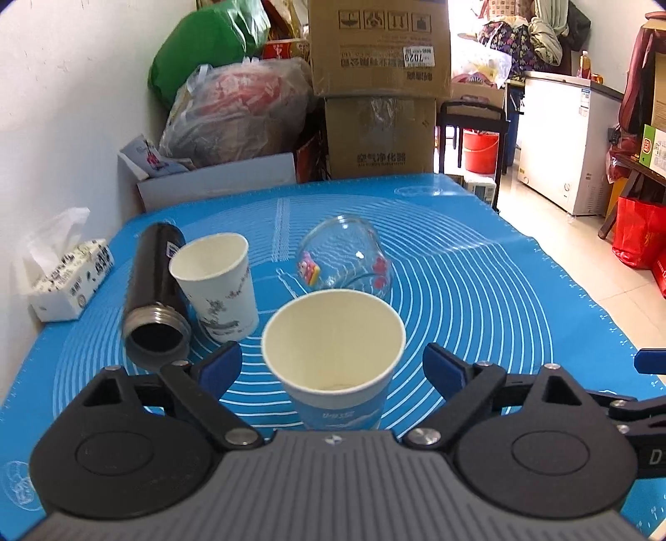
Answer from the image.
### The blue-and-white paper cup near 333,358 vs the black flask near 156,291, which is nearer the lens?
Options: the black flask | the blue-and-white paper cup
the blue-and-white paper cup

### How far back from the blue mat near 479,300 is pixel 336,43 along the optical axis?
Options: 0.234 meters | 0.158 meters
0.158 meters

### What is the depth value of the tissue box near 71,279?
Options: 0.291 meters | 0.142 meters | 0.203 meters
0.291 meters

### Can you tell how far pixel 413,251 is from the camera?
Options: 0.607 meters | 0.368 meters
0.368 meters

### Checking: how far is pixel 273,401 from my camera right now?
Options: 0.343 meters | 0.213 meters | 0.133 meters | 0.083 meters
0.213 meters

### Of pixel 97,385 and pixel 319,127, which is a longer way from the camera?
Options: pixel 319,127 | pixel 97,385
pixel 319,127

